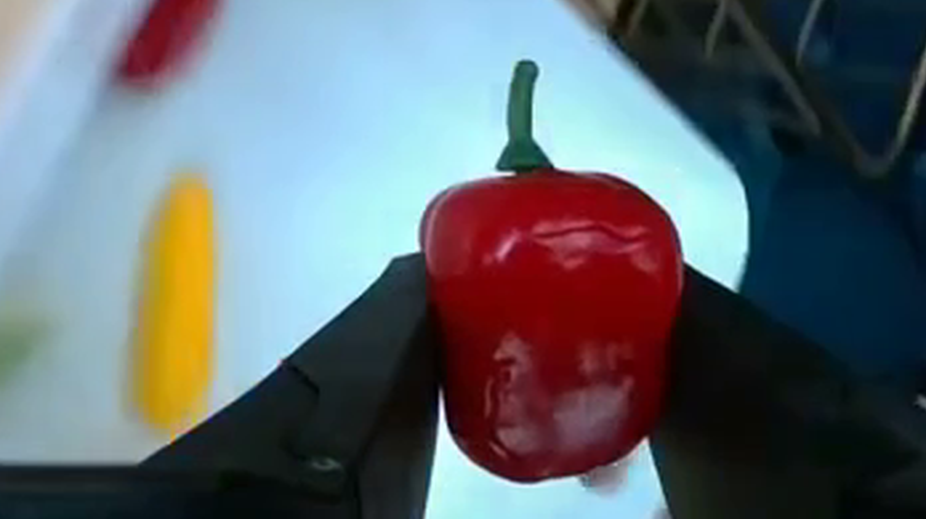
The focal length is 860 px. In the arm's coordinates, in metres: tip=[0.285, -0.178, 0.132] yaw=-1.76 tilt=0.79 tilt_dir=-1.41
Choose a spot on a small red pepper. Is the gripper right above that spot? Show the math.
Small red pepper: pixel (557, 320)
Spot straight below the gripper: (102, 186)
Error right in the picture ≈ -0.015 m (measured in the arm's xy plane; from this camera angle, the point appears right of the landing spot)
Error up in the picture ≈ 0.004 m
Picture right, in the arm's axes = (cos(yaw), sin(yaw)) = (cos(-1.76), sin(-1.76)) = (-0.188, -0.982)
Picture up, in the arm's axes = (-sin(yaw), cos(yaw)) = (0.982, -0.188)
Move = error right × picture right + error up × picture up = -0.015 × (-0.188, -0.982) + 0.004 × (0.982, -0.188) = (0.007, 0.014) m
Goal = tip + move = (0.285, -0.178) + (0.007, 0.014) = (0.292, -0.164) m
Length of the move = √(0.007² + 0.014²) = 0.016 m
Lined up (within 0.02 m)? 0.016 < 0.02, so yes
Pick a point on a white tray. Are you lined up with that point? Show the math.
White tray: pixel (371, 3)
Spot straight below the gripper: (102, 186)
Error right in the picture ≈ 0.078 m
Error up in the picture ≈ 0.045 m
Picture right, in the arm's axes = (cos(yaw), sin(yaw)) = (cos(-1.76), sin(-1.76)) = (-0.188, -0.982)
Picture up, in the arm's axes = (-sin(yaw), cos(yaw)) = (0.982, -0.188)
Move = error right × picture right + error up × picture up = 0.078 × (-0.188, -0.982) + 0.045 × (0.982, -0.188) = (0.030, -0.085) m
Goal = tip + move = (0.285, -0.178) + (0.030, -0.085) = (0.315, -0.263) m
Length of the move = √(0.030² + (-0.085)²) = 0.090 m
Lined up (within 0.02 m)? 0.090 ≥ 0.02, so no
